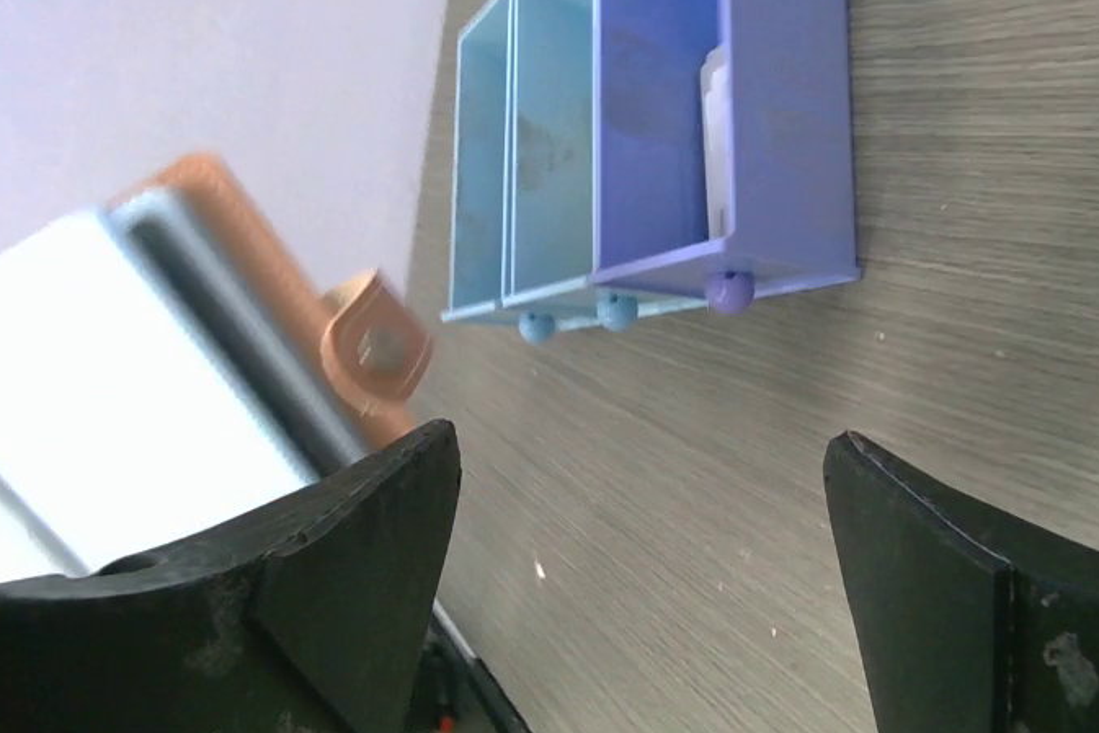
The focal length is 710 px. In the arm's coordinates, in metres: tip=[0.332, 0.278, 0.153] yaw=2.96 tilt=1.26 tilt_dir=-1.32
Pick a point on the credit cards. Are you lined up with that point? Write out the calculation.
Credit cards: pixel (106, 376)
Going straight down, the gripper lands at: (976, 453)
Offset right in the image ≈ -0.074 m
Offset up in the image ≈ 0.014 m
Image right, in the arm's axes = (cos(yaw), sin(yaw)) = (cos(2.96), sin(2.96)) = (-0.984, 0.181)
Image up, in the arm's axes = (-sin(yaw), cos(yaw)) = (-0.181, -0.984)
Move = offset right × image right + offset up × image up = -0.074 × (-0.984, 0.181) + 0.014 × (-0.181, -0.984) = (0.070, -0.027) m
Target = tip + move = (0.332, 0.278) + (0.070, -0.027) = (0.402, 0.251) m
Length of the move = √(0.070² + (-0.027)²) = 0.075 m
Lined up (within 0.02 m)? 0.075 ≥ 0.02, so no
